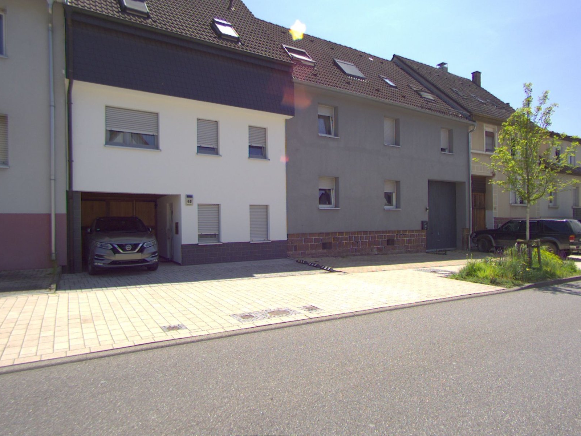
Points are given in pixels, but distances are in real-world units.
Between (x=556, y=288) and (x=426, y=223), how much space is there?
10.4 metres

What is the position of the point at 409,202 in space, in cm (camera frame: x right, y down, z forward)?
(570, -74, 1755)

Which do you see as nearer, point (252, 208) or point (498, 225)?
point (252, 208)

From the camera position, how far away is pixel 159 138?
11036mm

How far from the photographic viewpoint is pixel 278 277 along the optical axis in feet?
30.1

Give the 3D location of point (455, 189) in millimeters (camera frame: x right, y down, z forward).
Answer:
(9126, -1526, 20400)

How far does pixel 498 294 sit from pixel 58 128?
11673 mm

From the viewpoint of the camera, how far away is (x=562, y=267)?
37.5 feet

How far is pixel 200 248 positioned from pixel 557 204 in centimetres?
2698

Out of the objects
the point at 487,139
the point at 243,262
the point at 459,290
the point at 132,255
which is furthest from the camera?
the point at 487,139

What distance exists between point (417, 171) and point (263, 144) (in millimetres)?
8598

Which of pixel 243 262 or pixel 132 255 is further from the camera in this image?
pixel 243 262

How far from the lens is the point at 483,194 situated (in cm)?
2210

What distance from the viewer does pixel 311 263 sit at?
38.6 ft

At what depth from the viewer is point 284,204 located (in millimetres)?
13586

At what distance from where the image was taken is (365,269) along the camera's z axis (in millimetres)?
10919

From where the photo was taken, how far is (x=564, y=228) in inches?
657

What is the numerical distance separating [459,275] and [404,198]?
765 centimetres

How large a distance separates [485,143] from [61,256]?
22.2 metres

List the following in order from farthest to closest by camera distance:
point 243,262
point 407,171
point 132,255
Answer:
point 407,171, point 243,262, point 132,255

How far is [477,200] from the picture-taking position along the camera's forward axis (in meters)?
22.0

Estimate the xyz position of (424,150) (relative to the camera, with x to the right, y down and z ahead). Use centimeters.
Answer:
(664, -323, 1822)

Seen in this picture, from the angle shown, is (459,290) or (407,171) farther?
(407,171)
